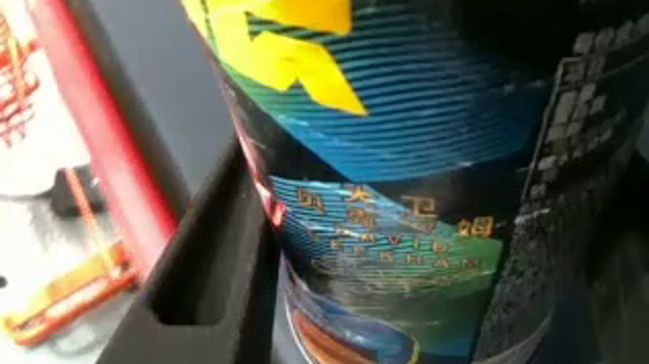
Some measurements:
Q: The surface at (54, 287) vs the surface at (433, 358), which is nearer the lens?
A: surface at (433, 358)
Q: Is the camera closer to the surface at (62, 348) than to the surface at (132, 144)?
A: no
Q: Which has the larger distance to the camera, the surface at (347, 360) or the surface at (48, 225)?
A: surface at (48, 225)
